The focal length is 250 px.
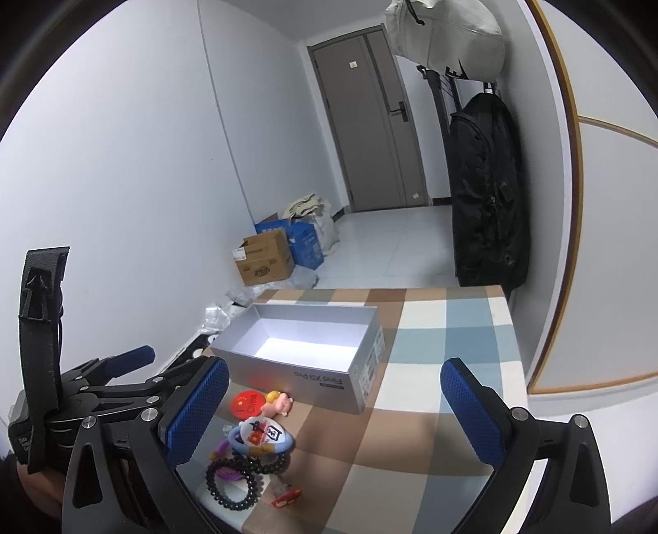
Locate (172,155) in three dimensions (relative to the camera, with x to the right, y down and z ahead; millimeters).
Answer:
(-781, -621, 905)

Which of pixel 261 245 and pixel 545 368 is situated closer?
pixel 545 368

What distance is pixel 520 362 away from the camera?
0.21m

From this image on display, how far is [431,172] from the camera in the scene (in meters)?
2.18

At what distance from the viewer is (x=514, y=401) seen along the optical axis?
0.574ft

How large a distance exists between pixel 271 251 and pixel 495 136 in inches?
42.48

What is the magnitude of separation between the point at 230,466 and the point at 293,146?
2.13 meters

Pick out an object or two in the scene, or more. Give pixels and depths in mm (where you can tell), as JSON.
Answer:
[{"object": "white badge", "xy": [263, 432], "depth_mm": 200}, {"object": "red clip", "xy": [287, 496], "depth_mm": 144}, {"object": "black spiral hair tie", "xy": [230, 489]}, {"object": "small pink figurine", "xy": [279, 404], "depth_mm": 234}]

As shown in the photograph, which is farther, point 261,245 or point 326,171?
point 326,171

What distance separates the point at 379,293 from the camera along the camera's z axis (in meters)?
0.41

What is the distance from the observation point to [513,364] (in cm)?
21.0

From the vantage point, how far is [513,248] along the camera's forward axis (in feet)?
1.33

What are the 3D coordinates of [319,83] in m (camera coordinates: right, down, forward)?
(-0.170, -2.092, 2.007)

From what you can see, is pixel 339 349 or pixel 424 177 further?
pixel 424 177

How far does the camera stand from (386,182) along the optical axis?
2410 millimetres

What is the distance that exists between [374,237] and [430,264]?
653mm

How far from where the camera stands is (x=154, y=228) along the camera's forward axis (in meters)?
0.88

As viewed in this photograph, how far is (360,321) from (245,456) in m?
0.19
